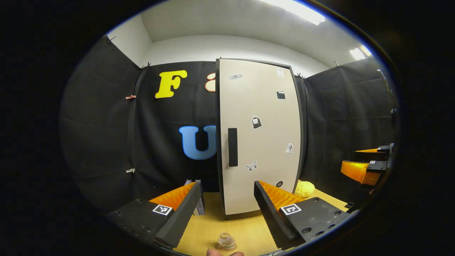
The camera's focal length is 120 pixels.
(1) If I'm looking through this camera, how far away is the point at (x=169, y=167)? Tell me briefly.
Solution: About 80.6 cm.
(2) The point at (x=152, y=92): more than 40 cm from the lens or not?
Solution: Yes.
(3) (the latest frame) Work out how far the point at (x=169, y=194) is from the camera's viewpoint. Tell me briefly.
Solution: Approximately 9.8 cm.
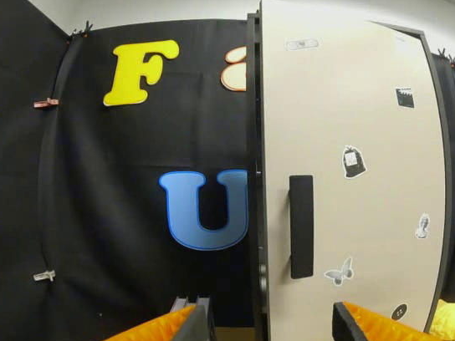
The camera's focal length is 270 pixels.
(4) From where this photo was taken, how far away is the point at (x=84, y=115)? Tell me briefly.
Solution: Maybe 90.3 cm.
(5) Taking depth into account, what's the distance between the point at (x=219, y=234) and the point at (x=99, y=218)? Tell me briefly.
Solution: About 43.9 cm apart.
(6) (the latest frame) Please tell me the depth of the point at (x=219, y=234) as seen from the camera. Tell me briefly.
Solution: 87.3 cm from the camera.
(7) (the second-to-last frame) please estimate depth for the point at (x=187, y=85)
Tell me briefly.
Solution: Maybe 88.7 cm.
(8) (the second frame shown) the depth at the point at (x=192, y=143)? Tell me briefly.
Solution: Somewhere near 91.3 cm.
